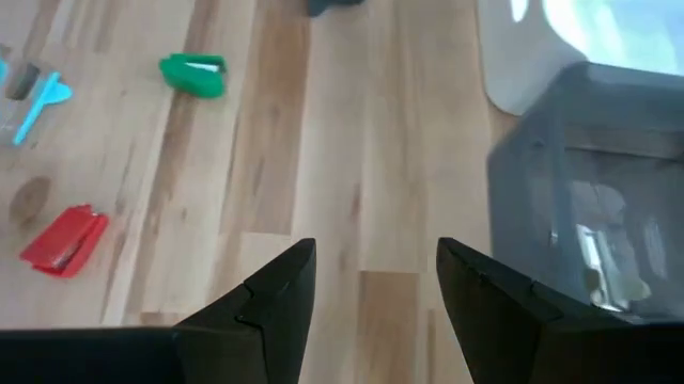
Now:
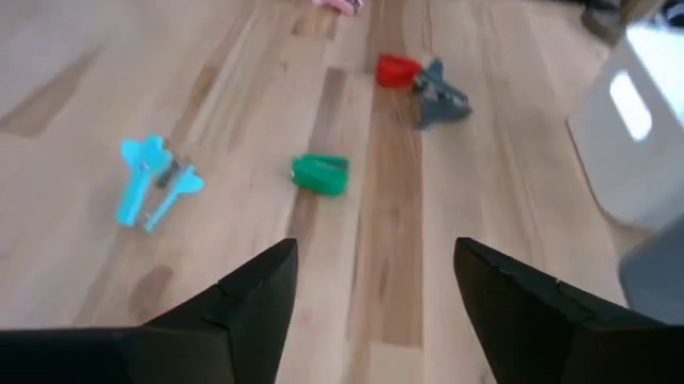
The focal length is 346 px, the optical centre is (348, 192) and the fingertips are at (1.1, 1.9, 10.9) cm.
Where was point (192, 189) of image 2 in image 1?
[59, 99]
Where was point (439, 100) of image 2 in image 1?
out of view
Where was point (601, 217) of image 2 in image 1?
[485, 103]
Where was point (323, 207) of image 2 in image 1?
[200, 109]
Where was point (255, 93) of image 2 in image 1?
out of view
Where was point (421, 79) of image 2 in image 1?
out of view
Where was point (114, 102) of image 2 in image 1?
out of view
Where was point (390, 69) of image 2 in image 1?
out of view
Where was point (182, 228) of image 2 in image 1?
[55, 138]
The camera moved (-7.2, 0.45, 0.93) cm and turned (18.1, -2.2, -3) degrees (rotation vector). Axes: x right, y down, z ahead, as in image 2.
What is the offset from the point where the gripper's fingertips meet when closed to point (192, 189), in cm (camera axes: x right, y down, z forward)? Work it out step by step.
Same point in image 1: (59, 99)
Lens distortion: small
Without the rotation = (59, 99) rotated by (-18.1, 2.2, 3) degrees = (93, 198)
Parallax in x = 93 - 192 = -99 px
Pixels from centre = 93 - 348 = -255 px
Depth = (focal length * move right - pixels from centre * move ahead) / parallax = (346 * (-7.2) - (-255) * 0.93) / (-99) = (-2491.2 - (-237.15)) / (-99) = -2254.05 / (-99) = 22.8 cm
Right of the camera = (x - centre x) * depth / focal length = (192 - 348) * 22.8 / 346 = -10.3 cm
Down from the camera = (y - centre y) * depth / focal length = (189 - 192) * 22.8 / 346 = -0.2 cm
From the fingertips = (right, down, depth) - fingertips = (-10.3, -0.2, 22.8) - (1.1, 1.9, 10.9) = (-11.4, -2.1, 11.9) cm
Would the fingertips close on that exact spot? no
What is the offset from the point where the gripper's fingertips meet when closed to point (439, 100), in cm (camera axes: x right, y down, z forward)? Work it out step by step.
Same point in image 1: out of view, so can't triangulate
Depth by eye: about 27.6 cm
Right of the camera = (x - centre x) * depth / focal length = (439 - 348) * 27.6 / 346 = 7.3 cm
Down from the camera = (y - centre y) * depth / focal length = (100 - 192) * 27.6 / 346 = -7.3 cm
From the fingertips = (right, down, depth) - fingertips = (7.3, -7.3, 27.6) - (1.1, 1.9, 10.9) = (6.2, -9.2, 16.7) cm
Would the fingertips close on that exact spot? no
